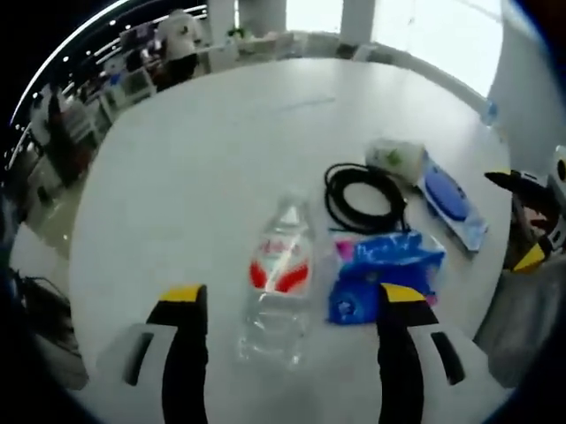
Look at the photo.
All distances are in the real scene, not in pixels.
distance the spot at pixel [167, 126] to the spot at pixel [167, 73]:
82 inches
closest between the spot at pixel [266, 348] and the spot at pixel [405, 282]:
The spot at pixel [266, 348]
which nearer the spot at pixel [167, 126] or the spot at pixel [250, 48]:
The spot at pixel [167, 126]
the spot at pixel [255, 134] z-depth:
13 inches
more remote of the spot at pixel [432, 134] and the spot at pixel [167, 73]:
The spot at pixel [167, 73]
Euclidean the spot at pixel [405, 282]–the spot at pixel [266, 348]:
6 inches
